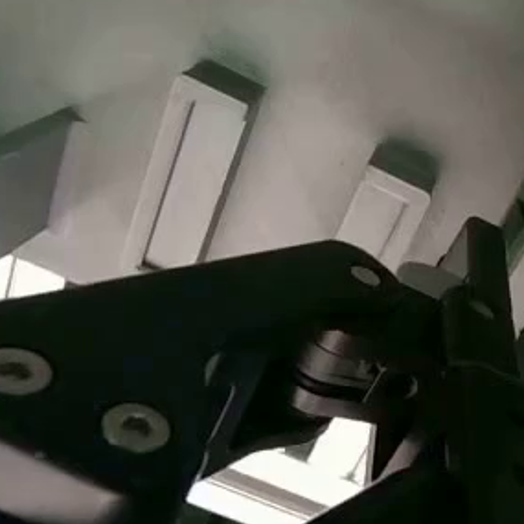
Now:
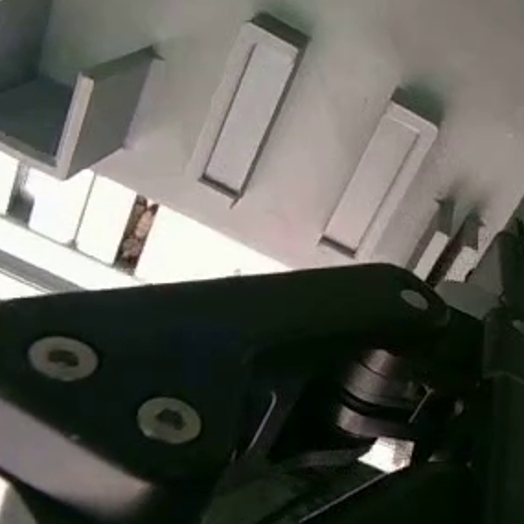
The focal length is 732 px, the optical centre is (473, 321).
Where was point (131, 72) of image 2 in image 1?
[47, 138]
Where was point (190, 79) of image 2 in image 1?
[121, 146]
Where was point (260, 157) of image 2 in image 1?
[213, 233]
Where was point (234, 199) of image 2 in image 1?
hidden
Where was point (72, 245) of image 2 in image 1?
hidden
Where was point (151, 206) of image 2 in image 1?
hidden
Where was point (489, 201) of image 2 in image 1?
hidden
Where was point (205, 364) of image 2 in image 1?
on the gripper
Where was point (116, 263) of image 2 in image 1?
hidden
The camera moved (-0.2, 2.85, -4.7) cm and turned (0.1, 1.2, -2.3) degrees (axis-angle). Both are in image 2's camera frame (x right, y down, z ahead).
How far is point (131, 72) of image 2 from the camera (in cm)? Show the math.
Match in image 1: (47, 138)
Lens distortion: too large to triangulate
Estimated depth ~ 21.6 cm
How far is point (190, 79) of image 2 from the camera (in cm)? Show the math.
Match in image 1: (121, 146)
Lens distortion: small
With the camera's turn undone = (121, 146) rotated by (-0.1, -1.2, 2.3) degrees = (109, 131)
Disparity in x = 109 - 190 = -81 px
Pixels from centre = 109 - 473 = -364 px
Depth = (focal length * move right - pixels from centre * move ahead) / disparity = (732 * (-0.2) - (-364) * (-4.7)) / (-81) = (-146.4 - 1710.8) / (-81) = -1857.2 / (-81) = 22.9 cm
